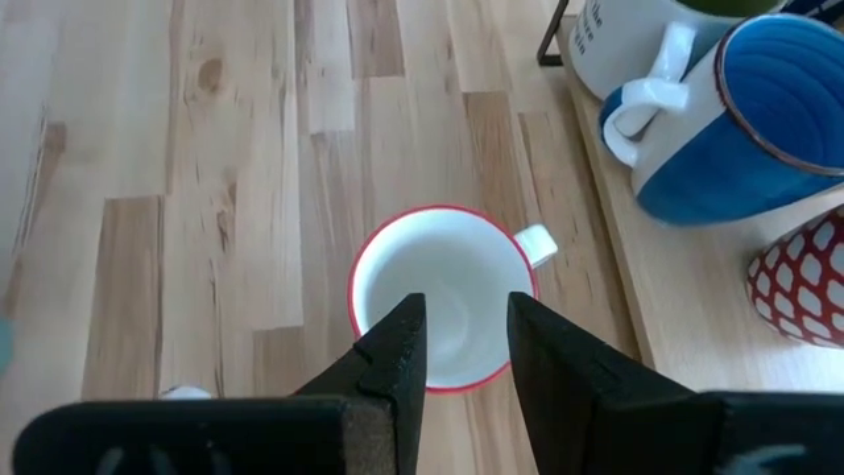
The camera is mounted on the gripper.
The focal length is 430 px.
Q: how far are the fingertips from the handle at (534, 239) (centimetres)? Tell me briefly.

Close to 11.3 centimeters.

Q: how far are the fingertips from the blue mug at (736, 153) (centimetres)? Tell me briefly.

Close to 16.2 centimeters.

Q: how far are the fingertips from the red-patterned mug at (795, 272) (centimetres)? Tell me briefly.

Close to 22.3 centimeters.

